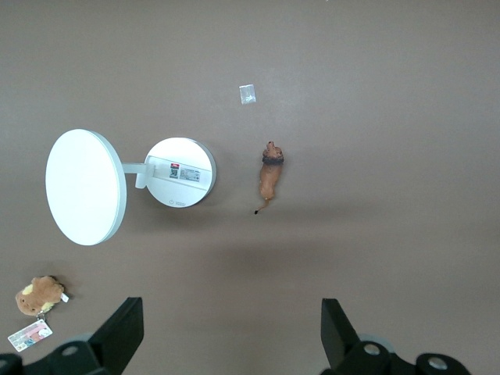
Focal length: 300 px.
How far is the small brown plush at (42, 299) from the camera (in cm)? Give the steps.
Physical span ≈ 5.9 cm
Endpoints: (29, 284), (50, 308)
Span in the image = sqrt((50 - 29)^2 + (308 - 284)^2) = 32 px
Depth = focal length * physical span / span in the image = 300 * 5.9 / 32 = 55.3 cm
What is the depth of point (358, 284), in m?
0.543
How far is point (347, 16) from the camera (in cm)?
47.8
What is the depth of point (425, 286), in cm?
53.5
